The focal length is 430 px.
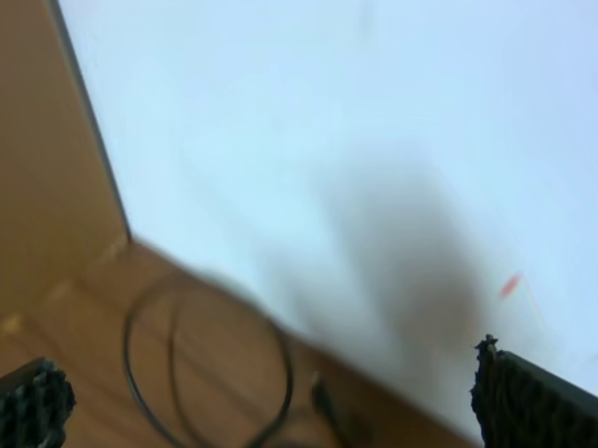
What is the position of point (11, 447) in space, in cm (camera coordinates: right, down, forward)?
(-5.4, 4.2, 7.6)

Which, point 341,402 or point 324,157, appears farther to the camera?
point 341,402

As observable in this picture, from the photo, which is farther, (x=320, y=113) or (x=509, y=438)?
(x=320, y=113)

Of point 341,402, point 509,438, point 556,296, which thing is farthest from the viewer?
point 341,402

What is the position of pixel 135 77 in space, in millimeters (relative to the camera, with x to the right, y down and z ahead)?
(-123, -110, 317)

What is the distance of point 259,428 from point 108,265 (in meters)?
0.23

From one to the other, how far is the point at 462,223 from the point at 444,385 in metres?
0.15

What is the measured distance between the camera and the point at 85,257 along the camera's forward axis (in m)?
0.43

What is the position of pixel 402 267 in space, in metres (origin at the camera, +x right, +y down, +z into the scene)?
(0.066, 0.028, 0.280)

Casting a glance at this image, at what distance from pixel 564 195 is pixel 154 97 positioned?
0.888 feet

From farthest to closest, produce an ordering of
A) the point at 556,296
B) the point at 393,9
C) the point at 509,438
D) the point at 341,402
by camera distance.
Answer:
the point at 341,402 → the point at 556,296 → the point at 393,9 → the point at 509,438

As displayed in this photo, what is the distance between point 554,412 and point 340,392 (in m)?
0.31

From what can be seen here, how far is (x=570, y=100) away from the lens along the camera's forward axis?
0.584 feet

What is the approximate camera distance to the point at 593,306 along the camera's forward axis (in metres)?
0.22

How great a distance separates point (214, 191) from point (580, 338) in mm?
260

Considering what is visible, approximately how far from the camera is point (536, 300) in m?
0.24

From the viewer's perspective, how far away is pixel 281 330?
40.1 centimetres

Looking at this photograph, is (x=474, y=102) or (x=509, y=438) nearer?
(x=509, y=438)

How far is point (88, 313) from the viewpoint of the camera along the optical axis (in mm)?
400

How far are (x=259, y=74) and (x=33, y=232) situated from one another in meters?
0.26

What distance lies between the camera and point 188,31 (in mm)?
265

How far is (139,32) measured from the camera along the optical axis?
289 millimetres

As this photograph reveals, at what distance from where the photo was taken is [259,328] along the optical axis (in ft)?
1.32
